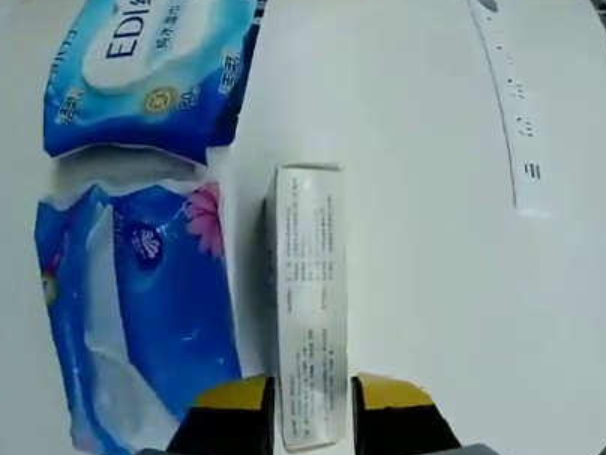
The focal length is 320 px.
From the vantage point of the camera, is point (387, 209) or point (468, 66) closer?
point (387, 209)

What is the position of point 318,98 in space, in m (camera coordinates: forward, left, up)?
(0.189, -0.010, 0.082)

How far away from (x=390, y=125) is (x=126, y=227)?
0.170 m

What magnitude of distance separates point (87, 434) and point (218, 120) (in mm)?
154

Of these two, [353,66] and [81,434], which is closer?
[81,434]

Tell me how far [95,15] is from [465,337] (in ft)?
1.085

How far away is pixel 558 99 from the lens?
0.260 meters

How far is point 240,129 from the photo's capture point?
17.7 cm

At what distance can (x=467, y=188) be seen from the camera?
20.9 cm

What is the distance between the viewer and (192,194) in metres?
0.127

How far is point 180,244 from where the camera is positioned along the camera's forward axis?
121mm

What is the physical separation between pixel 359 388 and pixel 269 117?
153 millimetres

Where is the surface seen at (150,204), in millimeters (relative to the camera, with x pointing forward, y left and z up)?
(116, 61, 9)

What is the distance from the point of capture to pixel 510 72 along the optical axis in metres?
0.240

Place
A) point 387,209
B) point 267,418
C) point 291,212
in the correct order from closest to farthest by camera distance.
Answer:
point 267,418, point 291,212, point 387,209

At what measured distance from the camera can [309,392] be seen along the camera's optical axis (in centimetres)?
11.2

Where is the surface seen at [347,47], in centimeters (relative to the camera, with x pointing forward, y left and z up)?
(19.8, -3.1, 12.9)

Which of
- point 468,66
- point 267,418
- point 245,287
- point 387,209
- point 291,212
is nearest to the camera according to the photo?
point 267,418

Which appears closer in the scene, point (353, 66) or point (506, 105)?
point (353, 66)

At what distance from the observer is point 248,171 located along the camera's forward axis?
6.93 inches

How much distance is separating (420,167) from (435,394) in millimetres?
162

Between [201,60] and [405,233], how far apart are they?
0.512 ft

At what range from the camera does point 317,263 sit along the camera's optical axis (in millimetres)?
117
